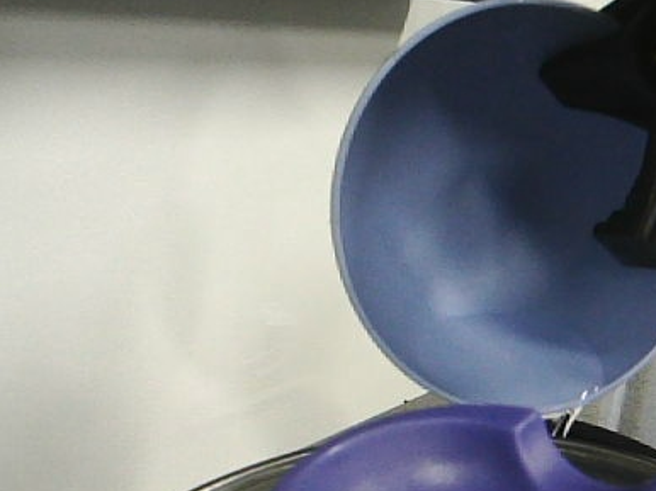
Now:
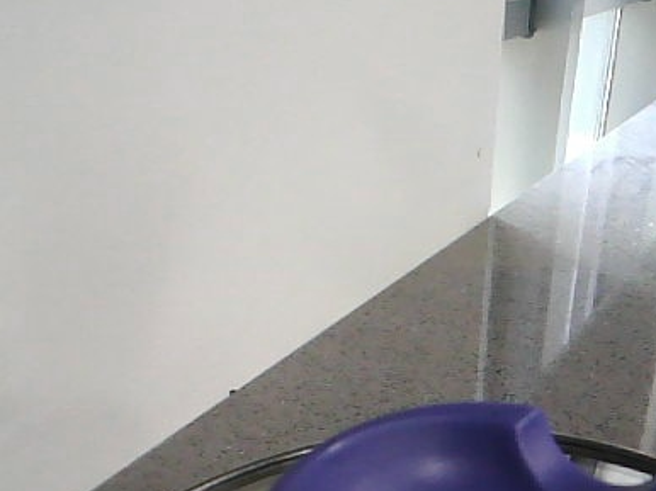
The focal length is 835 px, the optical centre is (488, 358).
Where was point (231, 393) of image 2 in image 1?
[405, 402]
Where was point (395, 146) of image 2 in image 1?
hidden
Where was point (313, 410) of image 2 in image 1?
hidden
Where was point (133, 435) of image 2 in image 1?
[341, 414]
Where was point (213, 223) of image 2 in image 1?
hidden
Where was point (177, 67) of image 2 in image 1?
hidden
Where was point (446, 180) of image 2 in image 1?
hidden
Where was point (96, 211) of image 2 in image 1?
hidden
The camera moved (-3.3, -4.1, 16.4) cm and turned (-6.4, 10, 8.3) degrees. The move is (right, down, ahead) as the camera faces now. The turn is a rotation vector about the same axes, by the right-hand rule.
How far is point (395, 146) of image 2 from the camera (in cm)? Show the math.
Match in image 1: hidden, so can't triangulate
Depth: about 56.2 cm
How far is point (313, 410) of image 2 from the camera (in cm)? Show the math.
Match in image 1: hidden, so can't triangulate
Depth: about 46.0 cm
